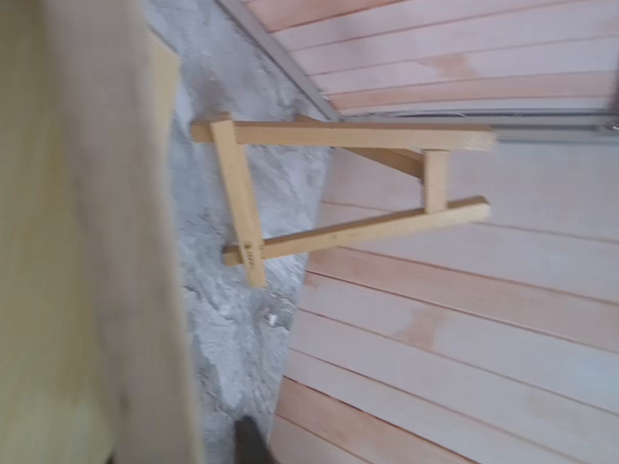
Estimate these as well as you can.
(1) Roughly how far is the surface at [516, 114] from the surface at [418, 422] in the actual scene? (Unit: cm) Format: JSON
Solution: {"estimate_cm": 44.4}
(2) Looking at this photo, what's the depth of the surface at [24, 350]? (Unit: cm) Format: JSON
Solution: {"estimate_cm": 21.4}
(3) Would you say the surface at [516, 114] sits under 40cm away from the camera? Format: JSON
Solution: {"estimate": false}
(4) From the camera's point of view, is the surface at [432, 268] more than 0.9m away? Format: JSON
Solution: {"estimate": false}
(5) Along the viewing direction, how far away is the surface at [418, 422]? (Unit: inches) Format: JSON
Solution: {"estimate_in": 27.2}
